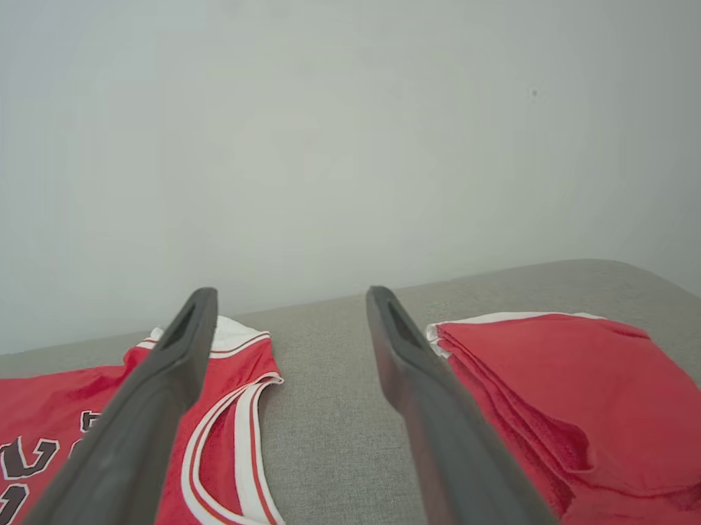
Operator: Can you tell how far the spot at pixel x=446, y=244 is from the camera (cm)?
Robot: 63.0 cm
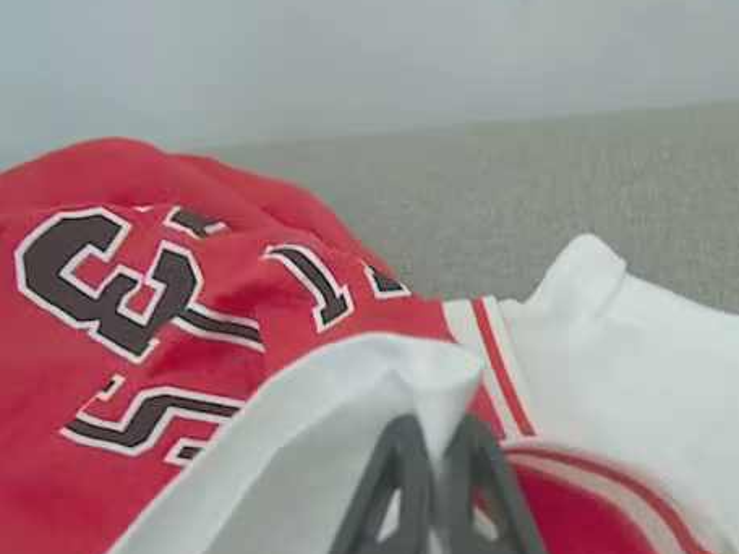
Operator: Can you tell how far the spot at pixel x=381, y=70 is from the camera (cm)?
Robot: 54.3 cm
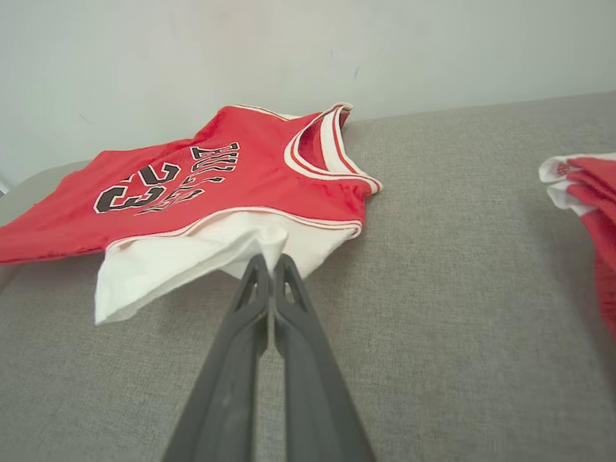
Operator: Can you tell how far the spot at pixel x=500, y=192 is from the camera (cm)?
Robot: 22.4 cm
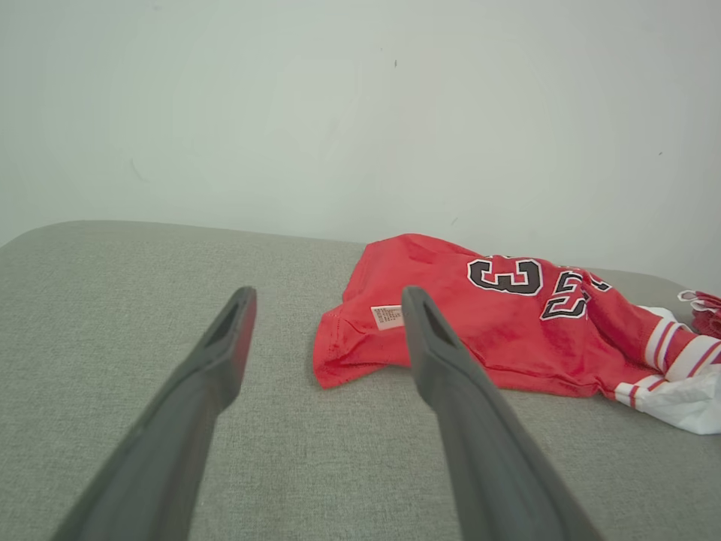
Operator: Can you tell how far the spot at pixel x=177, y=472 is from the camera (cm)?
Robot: 5.8 cm
